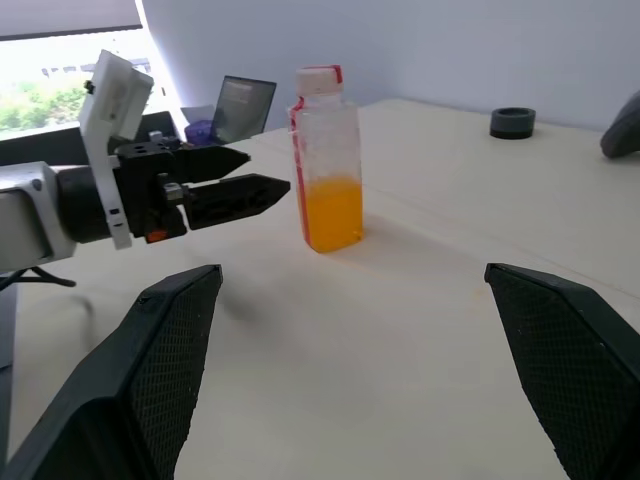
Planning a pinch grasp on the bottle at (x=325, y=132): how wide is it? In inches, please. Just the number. 2.2
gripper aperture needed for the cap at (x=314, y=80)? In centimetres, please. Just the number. 2.0
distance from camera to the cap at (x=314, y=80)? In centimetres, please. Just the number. 29.5
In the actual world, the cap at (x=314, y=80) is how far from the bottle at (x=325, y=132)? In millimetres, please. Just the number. 40
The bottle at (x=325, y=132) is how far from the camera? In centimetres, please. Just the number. 31.2
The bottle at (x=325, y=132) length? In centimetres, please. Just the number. 15.8
